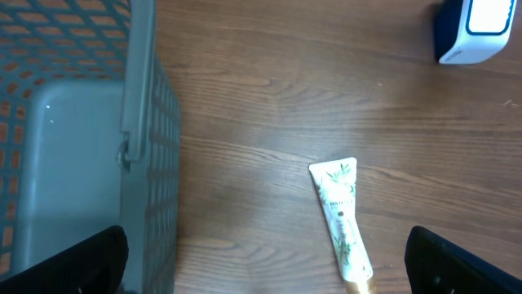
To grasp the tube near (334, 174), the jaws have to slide right.
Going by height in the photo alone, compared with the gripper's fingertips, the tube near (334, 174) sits higher.
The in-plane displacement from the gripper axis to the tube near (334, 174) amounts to 11.9 centimeters to the right and 15.9 centimeters down.
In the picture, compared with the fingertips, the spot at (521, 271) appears lower.
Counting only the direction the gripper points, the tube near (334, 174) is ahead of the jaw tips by 30.0 centimeters.
